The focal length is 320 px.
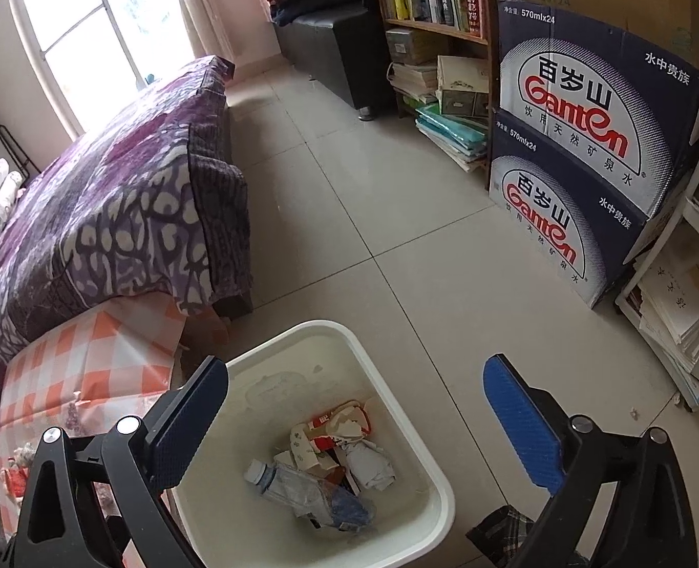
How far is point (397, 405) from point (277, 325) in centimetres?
42.3

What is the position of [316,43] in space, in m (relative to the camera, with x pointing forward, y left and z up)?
(0.922, 0.131, 0.890)

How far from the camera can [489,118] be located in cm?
54.2

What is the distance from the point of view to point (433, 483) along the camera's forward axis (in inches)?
7.33

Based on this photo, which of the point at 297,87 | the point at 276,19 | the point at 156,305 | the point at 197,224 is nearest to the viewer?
the point at 197,224

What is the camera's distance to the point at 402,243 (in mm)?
661

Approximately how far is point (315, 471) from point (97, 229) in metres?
0.48

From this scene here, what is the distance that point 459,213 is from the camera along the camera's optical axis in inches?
26.54

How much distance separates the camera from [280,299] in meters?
0.64

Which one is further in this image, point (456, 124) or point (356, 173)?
point (356, 173)

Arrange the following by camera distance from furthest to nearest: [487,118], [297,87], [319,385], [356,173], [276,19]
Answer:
1. [297,87]
2. [276,19]
3. [356,173]
4. [487,118]
5. [319,385]

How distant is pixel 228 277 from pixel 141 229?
0.16 m

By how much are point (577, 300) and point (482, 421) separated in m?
0.30

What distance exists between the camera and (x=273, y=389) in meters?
0.33

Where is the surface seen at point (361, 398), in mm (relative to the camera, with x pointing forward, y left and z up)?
(440, -17, -168)

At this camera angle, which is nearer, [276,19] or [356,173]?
[356,173]

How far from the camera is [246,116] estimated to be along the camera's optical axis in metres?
1.33

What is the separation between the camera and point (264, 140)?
1100mm

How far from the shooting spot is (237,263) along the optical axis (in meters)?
0.49

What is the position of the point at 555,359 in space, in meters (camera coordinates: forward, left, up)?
(0.447, -0.350, -0.133)

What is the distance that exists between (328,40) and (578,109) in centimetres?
80.8

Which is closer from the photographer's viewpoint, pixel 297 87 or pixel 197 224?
pixel 197 224

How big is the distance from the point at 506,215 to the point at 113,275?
2.556ft
